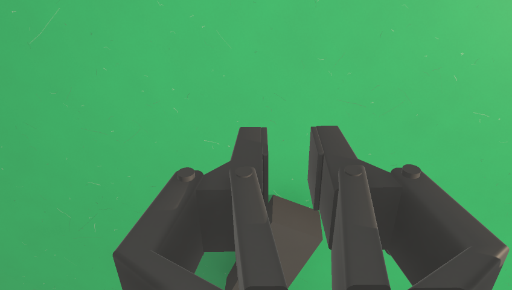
- the block at (289, 237) side-to-side offset from the fingertips: right by 0.9 centimeters
- lateral and vertical end effector move to the spot at pixel (503, 56): right by 11.4 centimeters / up by 1.2 centimeters
- the spot at pixel (84, 172) side-to-side offset from the fingertips: left by 12.3 centimeters
- required lateral move for the spot at pixel (461, 102): right
